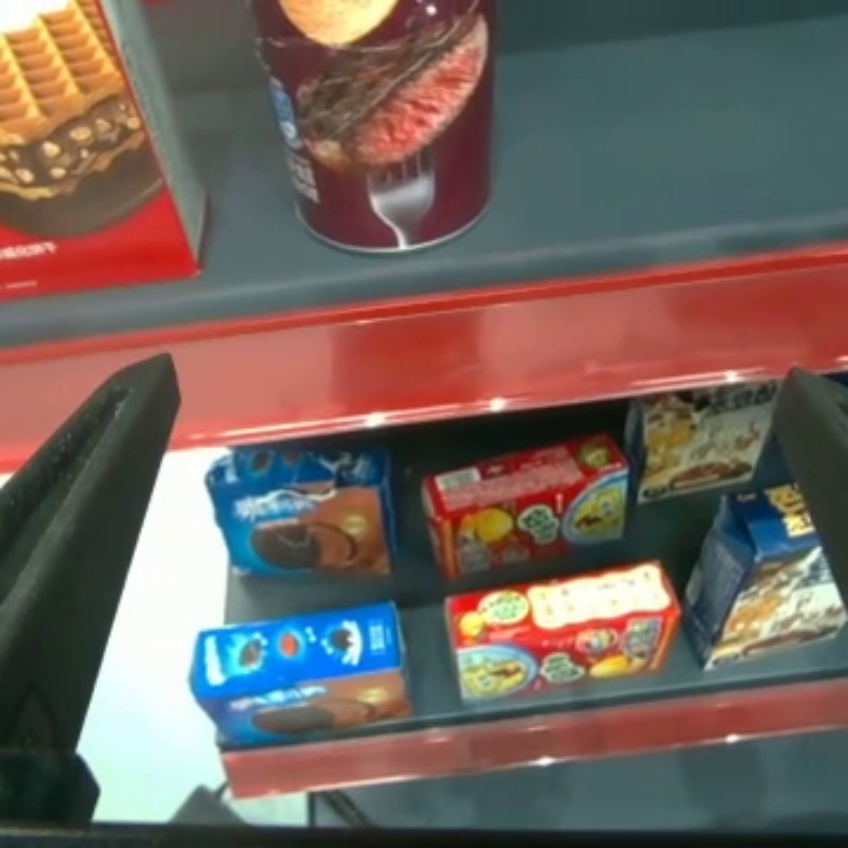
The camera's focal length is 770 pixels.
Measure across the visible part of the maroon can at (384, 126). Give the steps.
Physical size ~ 5.9 cm
Endpoints: (279, 126), (491, 126)
Size in the image = 491 - 279 = 212 px
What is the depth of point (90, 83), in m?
0.18
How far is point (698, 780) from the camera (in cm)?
72.9
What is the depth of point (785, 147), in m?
0.26
